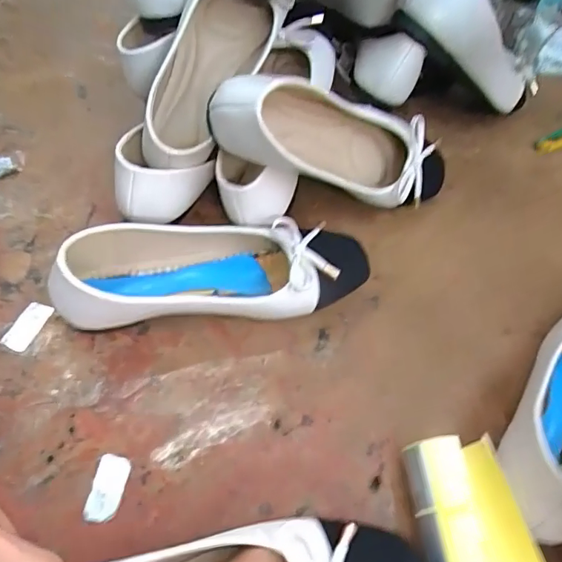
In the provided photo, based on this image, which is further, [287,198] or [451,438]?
[287,198]

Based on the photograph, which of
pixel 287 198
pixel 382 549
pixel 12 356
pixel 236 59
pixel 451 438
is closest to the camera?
pixel 382 549

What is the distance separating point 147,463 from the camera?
33.1 centimetres

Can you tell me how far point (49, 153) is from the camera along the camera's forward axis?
1.720ft

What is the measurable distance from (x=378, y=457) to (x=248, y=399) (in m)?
0.102

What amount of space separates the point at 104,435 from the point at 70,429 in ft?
0.076

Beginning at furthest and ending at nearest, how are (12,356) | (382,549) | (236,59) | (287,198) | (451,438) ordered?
1. (236,59)
2. (287,198)
3. (12,356)
4. (451,438)
5. (382,549)

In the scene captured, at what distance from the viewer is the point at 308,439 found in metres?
0.351

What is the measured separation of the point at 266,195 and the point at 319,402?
0.590ft

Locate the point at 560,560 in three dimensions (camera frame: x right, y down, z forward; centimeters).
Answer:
(18.3, 18.3, 31.9)

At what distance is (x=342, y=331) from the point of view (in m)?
0.407

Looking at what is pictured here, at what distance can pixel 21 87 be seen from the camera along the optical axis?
586mm

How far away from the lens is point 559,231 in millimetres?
488

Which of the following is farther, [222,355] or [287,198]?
[287,198]

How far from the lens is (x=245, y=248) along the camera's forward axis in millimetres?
431

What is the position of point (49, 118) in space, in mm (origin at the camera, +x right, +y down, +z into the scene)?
(-266, -186, 559)

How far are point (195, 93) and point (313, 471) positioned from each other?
1.196 feet

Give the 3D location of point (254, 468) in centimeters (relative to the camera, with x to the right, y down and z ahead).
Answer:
(-1.8, 12.9, 33.6)

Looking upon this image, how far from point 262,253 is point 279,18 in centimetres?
21.7

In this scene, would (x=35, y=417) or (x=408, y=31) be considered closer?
(x=35, y=417)

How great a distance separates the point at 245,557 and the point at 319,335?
178 mm

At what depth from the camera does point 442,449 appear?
1.045ft

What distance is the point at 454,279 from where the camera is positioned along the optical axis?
1.457 feet
